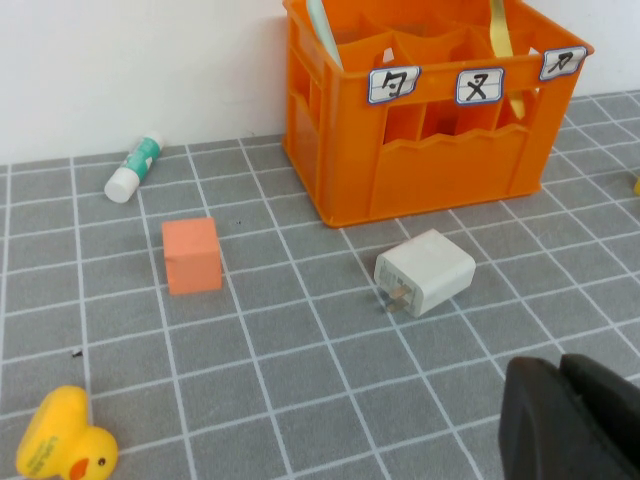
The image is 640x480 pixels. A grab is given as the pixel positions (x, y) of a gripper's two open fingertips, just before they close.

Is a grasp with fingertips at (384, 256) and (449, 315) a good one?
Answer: Yes

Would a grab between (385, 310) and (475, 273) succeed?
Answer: Yes

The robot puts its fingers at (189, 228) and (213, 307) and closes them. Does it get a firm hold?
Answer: Yes

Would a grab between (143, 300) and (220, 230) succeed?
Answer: Yes

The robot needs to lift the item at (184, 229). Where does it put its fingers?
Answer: [[150, 271], [233, 262]]

